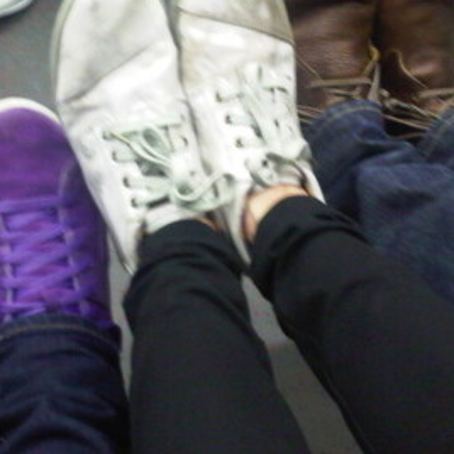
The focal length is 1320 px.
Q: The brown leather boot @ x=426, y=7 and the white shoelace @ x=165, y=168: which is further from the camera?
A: brown leather boot
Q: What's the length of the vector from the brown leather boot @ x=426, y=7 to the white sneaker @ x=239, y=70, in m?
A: 0.196
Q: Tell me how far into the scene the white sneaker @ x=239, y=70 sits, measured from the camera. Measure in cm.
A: 104.3
